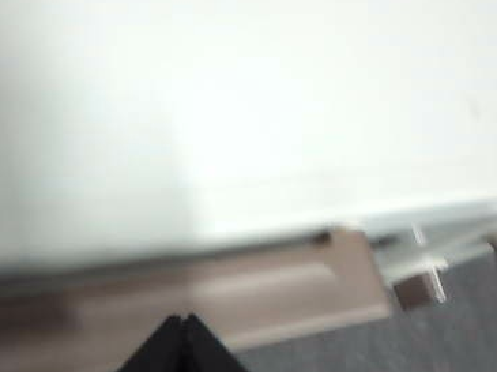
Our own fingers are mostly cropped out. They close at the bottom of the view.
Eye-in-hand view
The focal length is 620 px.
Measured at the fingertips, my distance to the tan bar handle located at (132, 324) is four centimetres.
